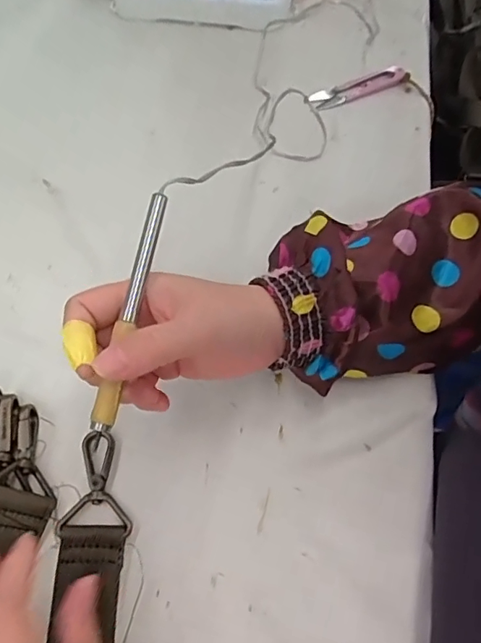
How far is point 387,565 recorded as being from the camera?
28.8 centimetres

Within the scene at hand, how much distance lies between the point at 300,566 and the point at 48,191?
0.343 meters

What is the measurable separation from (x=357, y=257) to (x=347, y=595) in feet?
0.637

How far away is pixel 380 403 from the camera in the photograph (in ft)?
1.101

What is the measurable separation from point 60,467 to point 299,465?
148mm

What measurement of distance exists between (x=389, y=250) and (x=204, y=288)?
0.118 metres

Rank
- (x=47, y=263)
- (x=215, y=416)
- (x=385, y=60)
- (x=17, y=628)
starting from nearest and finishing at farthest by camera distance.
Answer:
(x=17, y=628) → (x=215, y=416) → (x=47, y=263) → (x=385, y=60)

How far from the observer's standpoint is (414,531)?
0.299 metres

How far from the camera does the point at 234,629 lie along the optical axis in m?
0.271

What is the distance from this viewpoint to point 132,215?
1.405 feet

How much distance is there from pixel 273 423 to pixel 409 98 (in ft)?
1.157

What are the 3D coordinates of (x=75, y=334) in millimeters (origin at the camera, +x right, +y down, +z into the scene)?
(-81, 6, 247)

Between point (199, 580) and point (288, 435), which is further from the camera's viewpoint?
point (288, 435)

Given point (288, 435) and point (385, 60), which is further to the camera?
point (385, 60)

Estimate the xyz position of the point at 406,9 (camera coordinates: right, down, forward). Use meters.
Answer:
(0.177, -0.333, 0.545)

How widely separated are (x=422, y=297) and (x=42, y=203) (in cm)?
30.4

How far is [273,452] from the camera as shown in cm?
31.8

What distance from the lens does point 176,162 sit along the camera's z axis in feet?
1.515

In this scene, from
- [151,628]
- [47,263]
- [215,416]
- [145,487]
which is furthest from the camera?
[47,263]

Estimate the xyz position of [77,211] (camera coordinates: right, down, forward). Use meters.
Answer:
(-0.137, -0.092, 0.422)

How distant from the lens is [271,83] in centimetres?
53.8

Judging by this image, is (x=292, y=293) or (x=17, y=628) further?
(x=292, y=293)

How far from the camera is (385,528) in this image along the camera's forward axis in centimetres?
29.9
